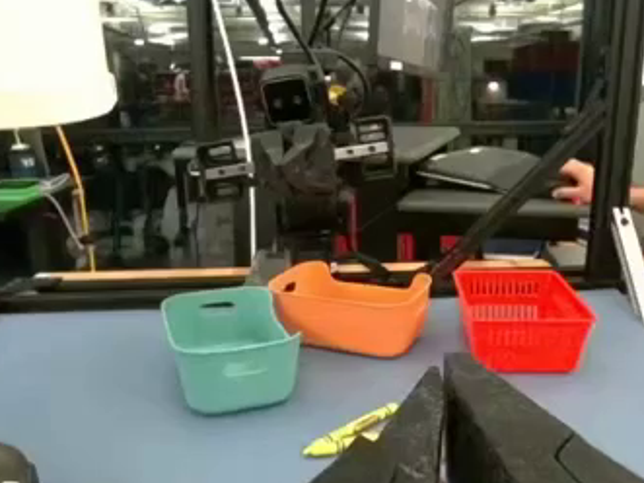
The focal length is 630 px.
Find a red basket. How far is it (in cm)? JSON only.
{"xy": [537, 337], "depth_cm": 55.6}
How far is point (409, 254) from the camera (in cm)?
110.0
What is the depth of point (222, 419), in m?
0.495
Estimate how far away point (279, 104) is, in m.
0.583
